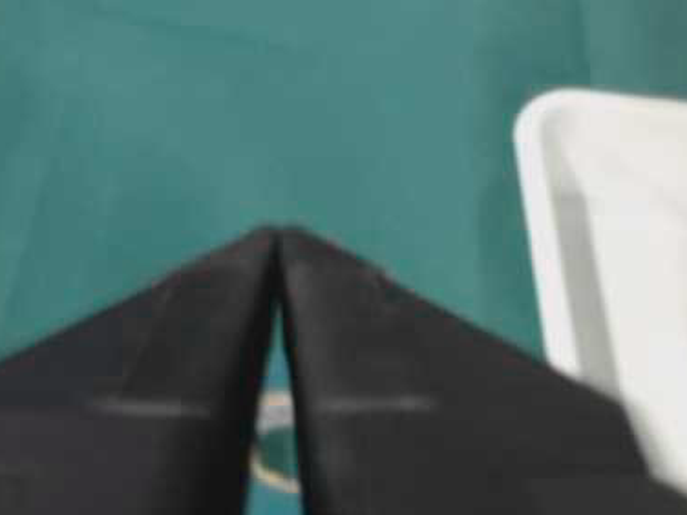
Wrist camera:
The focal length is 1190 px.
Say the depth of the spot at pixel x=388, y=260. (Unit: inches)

~18.6 inches

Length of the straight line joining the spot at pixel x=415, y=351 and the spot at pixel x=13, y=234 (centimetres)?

~36.9 centimetres

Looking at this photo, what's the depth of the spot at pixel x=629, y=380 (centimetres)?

~45.8 centimetres

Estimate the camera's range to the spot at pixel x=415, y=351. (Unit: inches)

~4.0 inches

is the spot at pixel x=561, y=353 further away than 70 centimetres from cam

No

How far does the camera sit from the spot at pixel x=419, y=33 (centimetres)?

~56.1 centimetres

